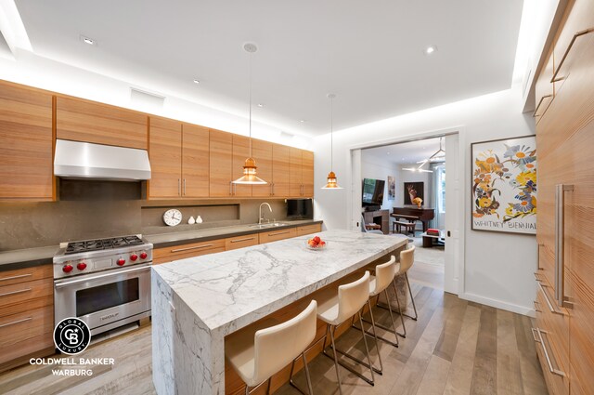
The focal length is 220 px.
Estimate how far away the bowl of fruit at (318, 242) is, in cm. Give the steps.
Edge pixels: (307, 243), (326, 243)
Real size ≈ 18.9 cm
Size in pixels = 326 - 307 = 19 px
Depth = focal length · real size / size in pixels = 220 · 18.9 / 19 = 218.8 cm
